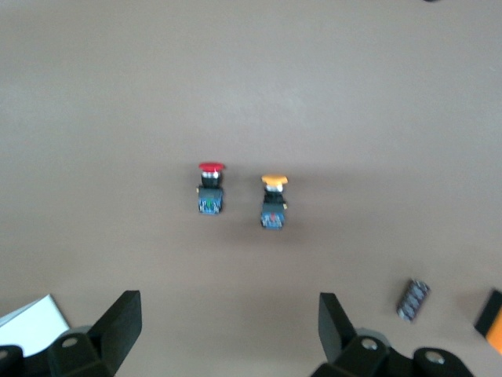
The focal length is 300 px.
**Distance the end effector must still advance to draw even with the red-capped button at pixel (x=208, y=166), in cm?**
30.9 centimeters

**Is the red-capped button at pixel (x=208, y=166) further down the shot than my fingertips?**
no

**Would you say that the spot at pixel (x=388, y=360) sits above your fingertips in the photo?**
no

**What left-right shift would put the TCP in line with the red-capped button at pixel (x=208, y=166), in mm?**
left by 54 millimeters

